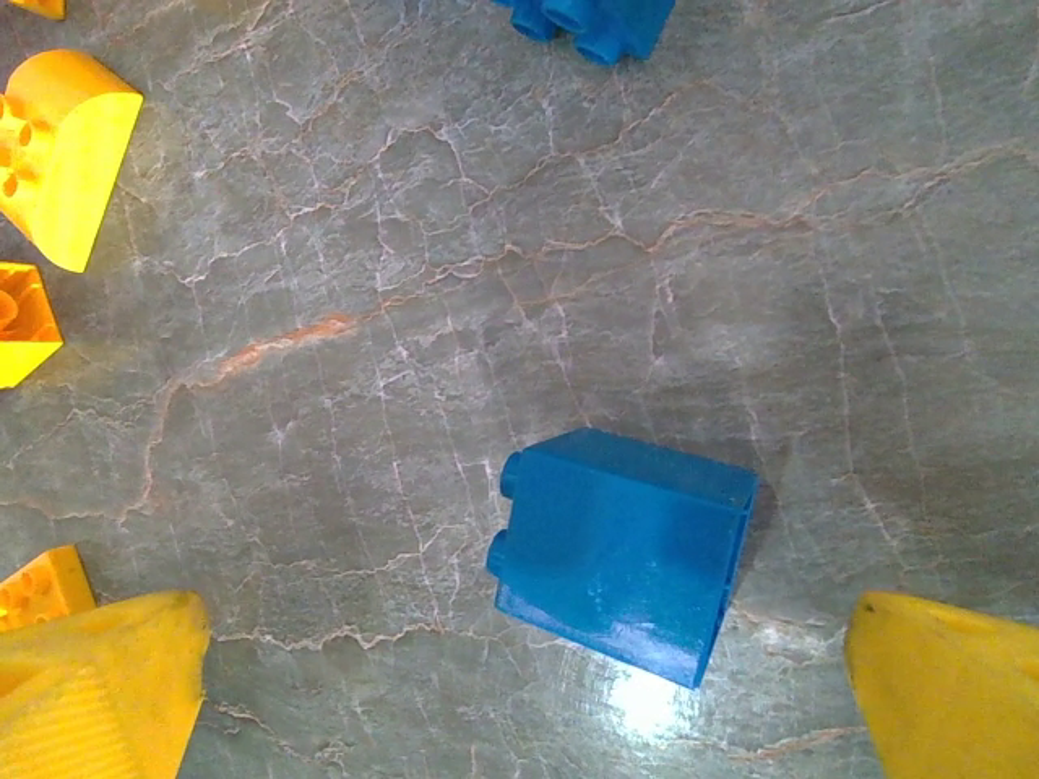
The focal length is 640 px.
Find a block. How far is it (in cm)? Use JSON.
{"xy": [70, 112], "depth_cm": 18.4}
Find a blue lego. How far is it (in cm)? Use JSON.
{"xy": [614, 559], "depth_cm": 10.6}
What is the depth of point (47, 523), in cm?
23.4
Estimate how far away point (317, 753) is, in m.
0.183
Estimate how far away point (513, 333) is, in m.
0.147
